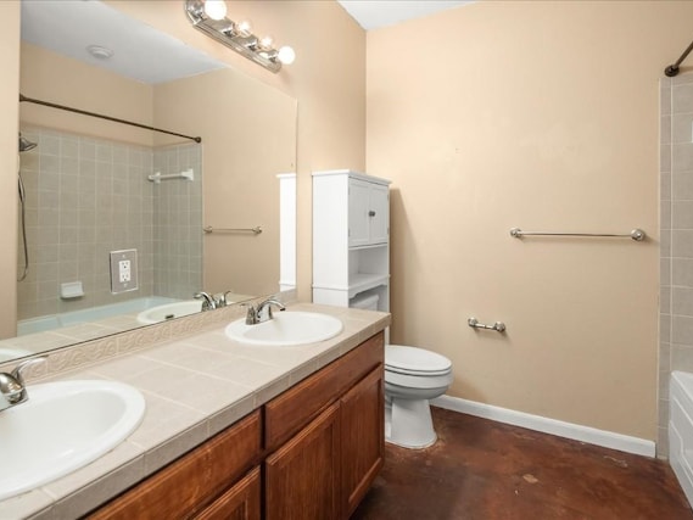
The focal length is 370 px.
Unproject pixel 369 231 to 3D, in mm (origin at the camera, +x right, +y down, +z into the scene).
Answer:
(136, -166, 2220)

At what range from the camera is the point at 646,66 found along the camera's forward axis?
1881mm

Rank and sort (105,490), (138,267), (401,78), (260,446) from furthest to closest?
(401,78) > (138,267) > (260,446) > (105,490)

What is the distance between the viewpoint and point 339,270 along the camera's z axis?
6.74 ft

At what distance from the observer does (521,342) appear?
2.24m

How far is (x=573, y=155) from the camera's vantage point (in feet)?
6.74

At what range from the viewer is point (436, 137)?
2409 millimetres

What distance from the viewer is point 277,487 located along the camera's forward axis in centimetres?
102

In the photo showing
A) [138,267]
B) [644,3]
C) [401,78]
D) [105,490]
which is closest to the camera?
[105,490]

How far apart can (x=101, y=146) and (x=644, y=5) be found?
2.54m

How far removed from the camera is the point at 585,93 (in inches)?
79.2

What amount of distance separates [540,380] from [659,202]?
44.7 inches

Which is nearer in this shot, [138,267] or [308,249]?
[138,267]

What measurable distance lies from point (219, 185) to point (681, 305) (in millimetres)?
2297

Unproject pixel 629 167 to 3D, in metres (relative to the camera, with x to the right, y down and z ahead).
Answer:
(1.46, -0.48, 1.93)

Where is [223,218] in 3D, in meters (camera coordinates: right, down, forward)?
(-0.55, -0.18, 1.67)

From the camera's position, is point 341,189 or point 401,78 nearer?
point 341,189

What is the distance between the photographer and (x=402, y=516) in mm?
1569

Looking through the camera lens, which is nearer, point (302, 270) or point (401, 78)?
point (302, 270)

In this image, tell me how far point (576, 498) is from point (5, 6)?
8.68ft

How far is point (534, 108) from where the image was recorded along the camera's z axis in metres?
2.13

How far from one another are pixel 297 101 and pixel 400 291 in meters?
1.37

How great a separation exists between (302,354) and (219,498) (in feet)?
1.44
